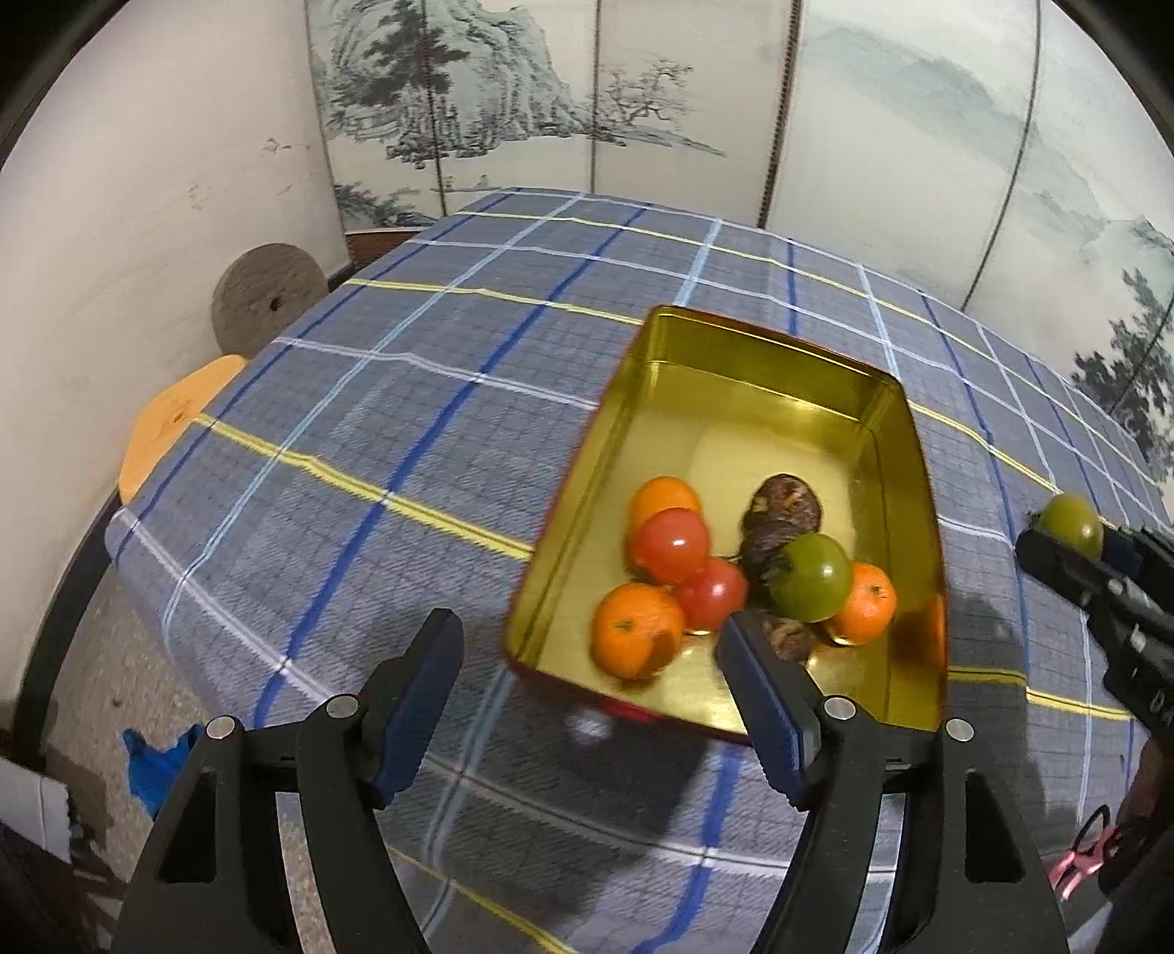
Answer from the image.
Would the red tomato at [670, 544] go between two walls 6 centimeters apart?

yes

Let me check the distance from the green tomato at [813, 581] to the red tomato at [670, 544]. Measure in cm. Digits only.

5.9

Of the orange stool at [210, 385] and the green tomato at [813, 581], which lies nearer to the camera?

green tomato

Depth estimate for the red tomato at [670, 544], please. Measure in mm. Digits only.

165

